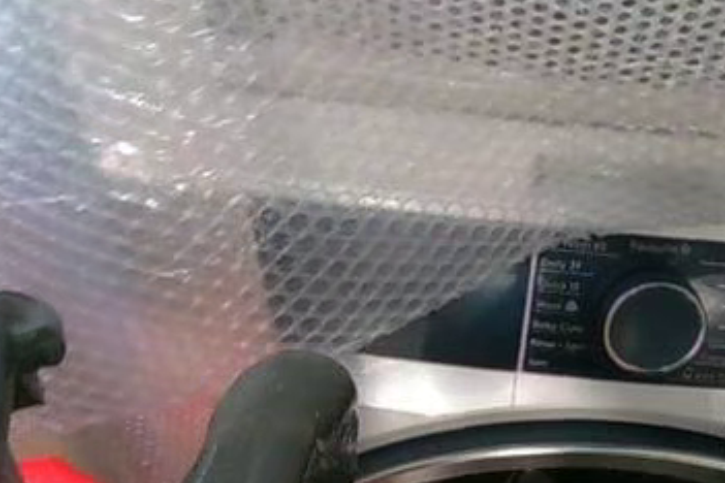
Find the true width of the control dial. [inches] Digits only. 1.9
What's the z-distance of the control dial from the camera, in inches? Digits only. 15.7
